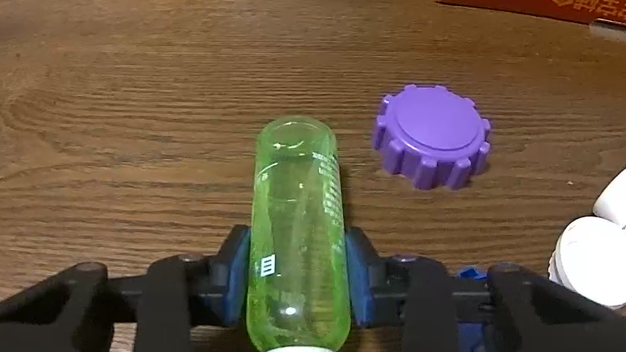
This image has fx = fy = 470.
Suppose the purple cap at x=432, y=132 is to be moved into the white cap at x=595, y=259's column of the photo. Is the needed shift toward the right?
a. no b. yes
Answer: b
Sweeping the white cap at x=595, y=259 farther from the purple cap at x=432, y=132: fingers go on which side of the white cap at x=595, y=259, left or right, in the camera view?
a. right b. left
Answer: b
